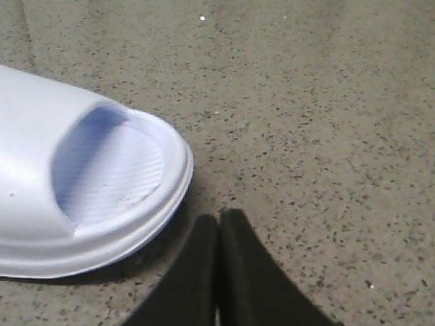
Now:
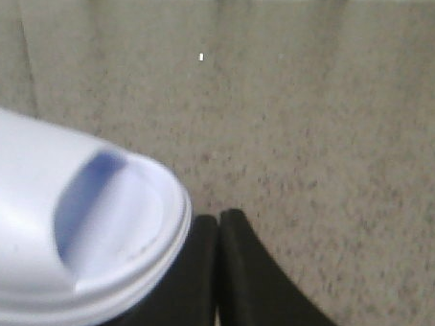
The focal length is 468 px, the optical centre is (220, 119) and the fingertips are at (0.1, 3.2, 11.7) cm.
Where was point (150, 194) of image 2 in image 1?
[151, 147]
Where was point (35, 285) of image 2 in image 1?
[33, 231]
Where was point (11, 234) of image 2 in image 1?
[8, 183]
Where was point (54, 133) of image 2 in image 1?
[51, 89]
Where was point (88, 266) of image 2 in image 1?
[87, 213]
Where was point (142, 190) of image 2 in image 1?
[142, 143]
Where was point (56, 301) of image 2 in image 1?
[54, 247]
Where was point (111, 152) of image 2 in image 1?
[110, 108]
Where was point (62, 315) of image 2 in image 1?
[61, 260]
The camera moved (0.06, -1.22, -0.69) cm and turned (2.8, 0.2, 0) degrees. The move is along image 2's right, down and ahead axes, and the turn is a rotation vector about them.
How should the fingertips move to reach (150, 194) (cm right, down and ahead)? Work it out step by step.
In image 1: (151, 147)
Lens distortion: small
Corrected for the turn = (151, 147) rotated by (-2.8, -0.2, 0) degrees = (149, 170)
Shift in y = 170 - 194 = -24 px
Pixels from centre = 170 - 119 = 51 px
Depth = (focal length · move down - pixels from centre · move ahead) / shift = (468 · (-1.22) - 51 · (-0.69)) / (-24) = (-570.96 - (-35.19)) / (-24) = -535.77 / (-24) = 22.3 cm
Right of the camera = (x - centre x) · depth / focal length = (150 - 220) · 22.3 / 468 = -3.3 cm
Down from the camera = (y - centre y) · depth / focal length = (194 - 119) · 22.3 / 468 = 3.6 cm
From the fingertips = (right, down, depth) - fingertips = (-3.3, 3.6, 22.3) - (0.1, 3.2, 11.7) = (-3.4, 0.4, 10.6) cm
Is that point where the fingertips would close? no
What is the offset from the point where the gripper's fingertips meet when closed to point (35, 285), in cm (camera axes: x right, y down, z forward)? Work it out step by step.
In image 1: (33, 231)
Lens distortion: small
Corrected for the turn = (33, 231) rotated by (-2.8, -0.2, 0) degrees = (29, 256)
Shift in y = 256 - 285 = -29 px
Pixels from centre = 256 - 119 = 137 px
Depth = (focal length · move down - pixels from centre · move ahead) / shift = (468 · (-1.22) - 137 · (-0.69)) / (-29) = (-570.96 - (-94.53)) / (-29) = -476.43 / (-29) = 16.4 cm
Right of the camera = (x - centre x) · depth / focal length = (35 - 220) · 16.4 / 468 = -6.5 cm
Down from the camera = (y - centre y) · depth / focal length = (285 - 119) · 16.4 / 468 = 5.8 cm
From the fingertips = (right, down, depth) - fingertips = (-6.5, 5.8, 16.4) - (0.1, 3.2, 11.7) = (-6.6, 2.6, 4.7) cm
Is that point where the fingertips would close? no
